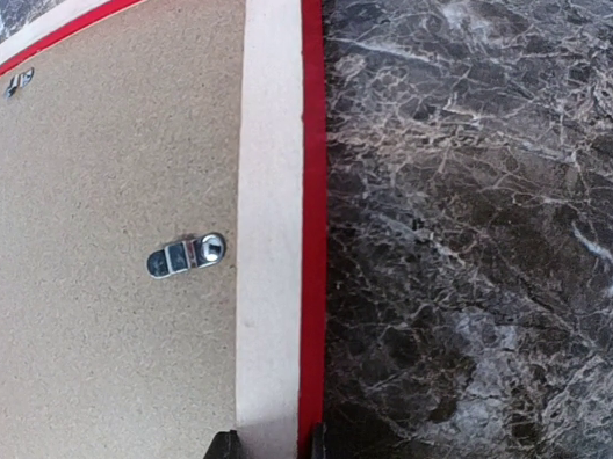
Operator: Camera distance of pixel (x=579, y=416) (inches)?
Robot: 3.1 inches
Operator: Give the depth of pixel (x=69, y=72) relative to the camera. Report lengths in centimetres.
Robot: 13.5 centimetres
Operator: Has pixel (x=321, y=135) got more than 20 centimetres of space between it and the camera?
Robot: nope
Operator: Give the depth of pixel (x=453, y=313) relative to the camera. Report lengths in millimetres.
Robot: 92 millimetres
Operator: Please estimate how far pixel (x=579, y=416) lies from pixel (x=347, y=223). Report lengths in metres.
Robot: 0.081 metres
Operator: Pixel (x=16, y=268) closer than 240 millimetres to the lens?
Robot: yep
